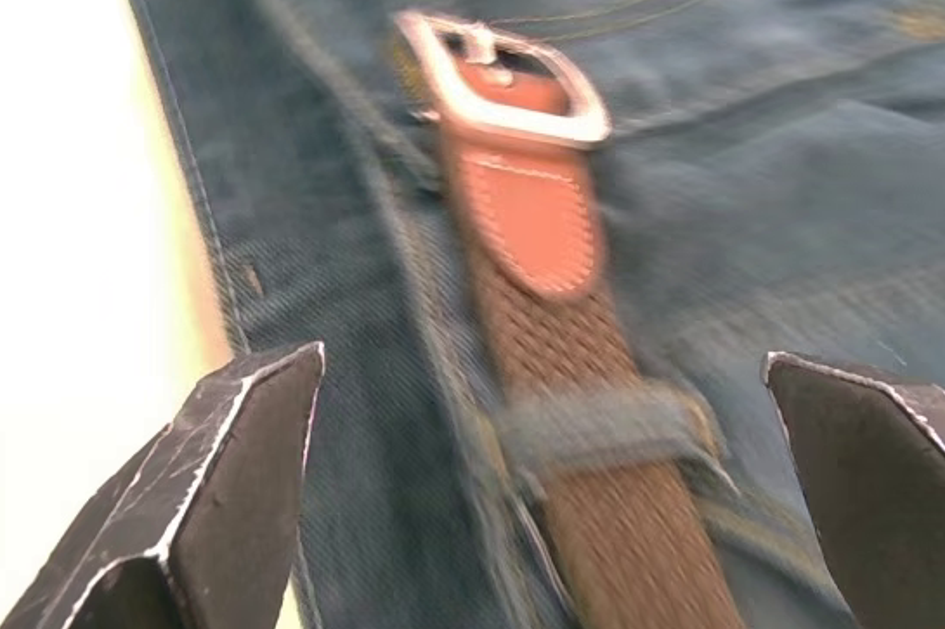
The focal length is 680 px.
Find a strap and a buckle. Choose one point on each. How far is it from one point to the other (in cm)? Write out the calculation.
Strap: pixel (637, 560), depth ≈ 12.9 cm
Buckle: pixel (583, 127), depth ≈ 17.1 cm
Gap in the image plane ≈ 9.2 cm
Depth gap = 17.1 − 12.9 = 4.2 cm
Total distance = √(gap in the image plane² + depth gap²) = √(9.2² + 4.2²) = 10.1 cm
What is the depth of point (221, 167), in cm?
16.9
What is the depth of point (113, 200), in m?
0.163
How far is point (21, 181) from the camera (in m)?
0.163
